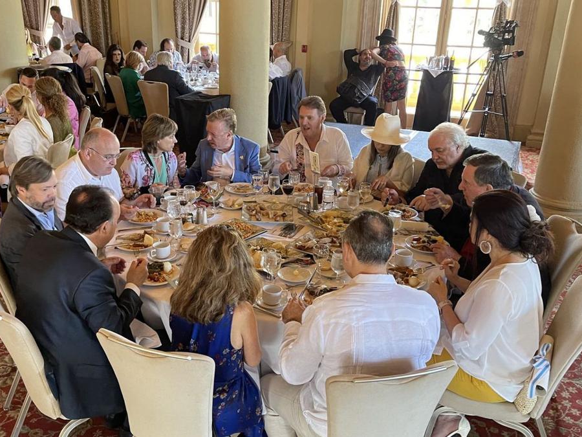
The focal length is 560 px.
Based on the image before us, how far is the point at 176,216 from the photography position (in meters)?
3.01

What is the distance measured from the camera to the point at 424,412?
182 cm

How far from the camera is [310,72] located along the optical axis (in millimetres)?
9943

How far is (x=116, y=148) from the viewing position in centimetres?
325

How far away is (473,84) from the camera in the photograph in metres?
9.27

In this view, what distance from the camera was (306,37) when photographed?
9.74 meters

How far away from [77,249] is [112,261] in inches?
18.5

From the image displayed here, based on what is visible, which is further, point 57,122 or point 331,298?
point 57,122

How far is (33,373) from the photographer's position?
78.7 inches

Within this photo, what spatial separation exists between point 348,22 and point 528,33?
2792 mm

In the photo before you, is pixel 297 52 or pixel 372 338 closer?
pixel 372 338

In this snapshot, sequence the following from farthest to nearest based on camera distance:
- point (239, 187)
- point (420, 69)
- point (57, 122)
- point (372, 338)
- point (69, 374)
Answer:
1. point (420, 69)
2. point (57, 122)
3. point (239, 187)
4. point (69, 374)
5. point (372, 338)

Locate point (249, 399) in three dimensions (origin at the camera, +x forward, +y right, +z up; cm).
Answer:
(217, -16, -70)

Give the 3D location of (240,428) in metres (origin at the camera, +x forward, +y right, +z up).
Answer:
(2.17, -0.20, -0.82)

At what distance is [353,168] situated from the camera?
164 inches

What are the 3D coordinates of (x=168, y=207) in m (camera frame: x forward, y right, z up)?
(3.02, -0.67, 0.06)

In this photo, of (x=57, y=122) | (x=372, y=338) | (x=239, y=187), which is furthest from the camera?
(x=57, y=122)

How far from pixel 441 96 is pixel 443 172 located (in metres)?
5.27

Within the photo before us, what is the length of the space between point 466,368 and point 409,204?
5.17 ft

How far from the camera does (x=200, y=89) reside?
7.69 metres

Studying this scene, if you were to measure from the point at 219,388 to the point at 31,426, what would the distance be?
1.22 metres

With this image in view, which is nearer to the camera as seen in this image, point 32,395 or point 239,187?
point 32,395

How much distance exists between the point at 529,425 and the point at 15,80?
21.5 feet
